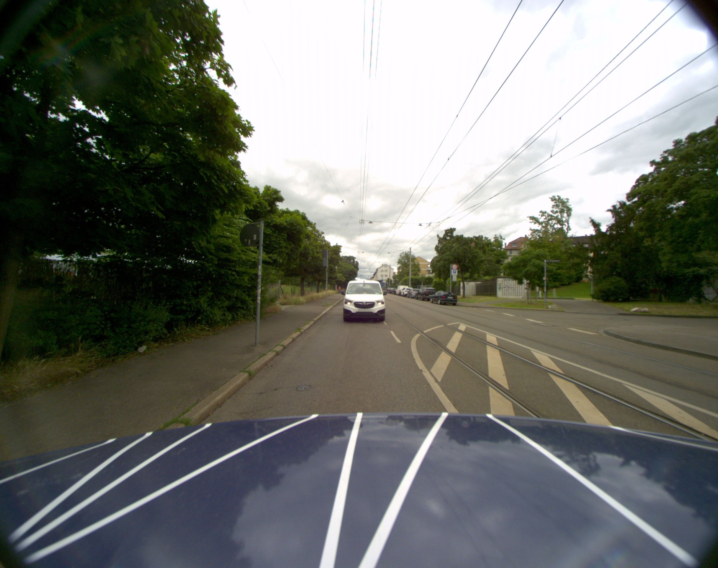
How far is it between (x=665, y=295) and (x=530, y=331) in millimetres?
22694

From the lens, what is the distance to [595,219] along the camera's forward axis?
2588 cm

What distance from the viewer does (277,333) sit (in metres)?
8.07

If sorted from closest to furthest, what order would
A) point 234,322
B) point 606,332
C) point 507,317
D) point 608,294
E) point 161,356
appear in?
point 161,356 < point 234,322 < point 606,332 < point 507,317 < point 608,294

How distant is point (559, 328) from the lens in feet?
34.5

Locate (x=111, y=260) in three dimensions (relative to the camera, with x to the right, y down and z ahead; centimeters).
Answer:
(-471, -50, 477)

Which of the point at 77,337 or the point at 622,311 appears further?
the point at 622,311

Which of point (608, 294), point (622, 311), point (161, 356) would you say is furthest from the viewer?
point (608, 294)

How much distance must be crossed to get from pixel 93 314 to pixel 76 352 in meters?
0.90

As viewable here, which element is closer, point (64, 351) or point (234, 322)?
point (64, 351)

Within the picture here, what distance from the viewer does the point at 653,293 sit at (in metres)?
22.6

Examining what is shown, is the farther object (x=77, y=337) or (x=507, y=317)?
(x=507, y=317)

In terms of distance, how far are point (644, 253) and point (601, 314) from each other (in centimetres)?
1069

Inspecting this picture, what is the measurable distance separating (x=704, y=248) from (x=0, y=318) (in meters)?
28.9

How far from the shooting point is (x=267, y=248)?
956 cm

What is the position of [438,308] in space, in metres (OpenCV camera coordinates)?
(5.91, 1.63, 19.05)

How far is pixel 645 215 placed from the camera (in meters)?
19.1

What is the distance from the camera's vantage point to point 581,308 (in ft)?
63.4

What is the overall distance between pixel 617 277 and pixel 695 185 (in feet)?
29.7

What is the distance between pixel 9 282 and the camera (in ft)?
10.8

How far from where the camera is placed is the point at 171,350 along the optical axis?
569 cm

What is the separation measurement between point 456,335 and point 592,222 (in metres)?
27.6

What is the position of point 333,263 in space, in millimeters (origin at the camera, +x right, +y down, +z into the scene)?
(-2984, -2567, 27744)
